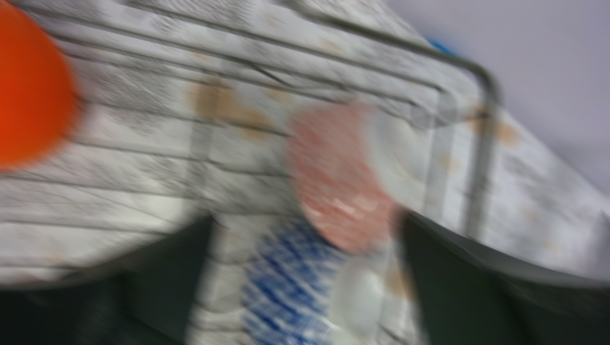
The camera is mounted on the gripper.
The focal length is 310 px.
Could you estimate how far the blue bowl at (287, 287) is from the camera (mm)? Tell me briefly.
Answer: The camera is 193 millimeters from the blue bowl at (287, 287).
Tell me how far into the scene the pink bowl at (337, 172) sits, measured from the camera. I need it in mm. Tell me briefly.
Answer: Somewhere near 187 millimeters.
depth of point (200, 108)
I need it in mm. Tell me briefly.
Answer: Somewhere near 267 millimeters.
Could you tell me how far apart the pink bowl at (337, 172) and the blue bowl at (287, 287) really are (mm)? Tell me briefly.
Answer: My estimate is 78 millimeters.
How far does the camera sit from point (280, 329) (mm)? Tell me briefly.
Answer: Roughly 191 millimeters.
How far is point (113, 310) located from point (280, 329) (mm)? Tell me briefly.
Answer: roughly 139 millimeters
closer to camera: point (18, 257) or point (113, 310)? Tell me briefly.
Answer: Point (113, 310) is in front.
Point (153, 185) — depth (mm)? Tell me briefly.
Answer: It's 259 millimeters away.
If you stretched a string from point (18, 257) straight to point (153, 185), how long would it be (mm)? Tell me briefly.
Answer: 109 millimeters
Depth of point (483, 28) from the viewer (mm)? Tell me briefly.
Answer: The depth is 288 millimeters.
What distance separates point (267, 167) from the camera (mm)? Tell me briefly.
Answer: Point (267, 167) sits about 286 millimeters away.
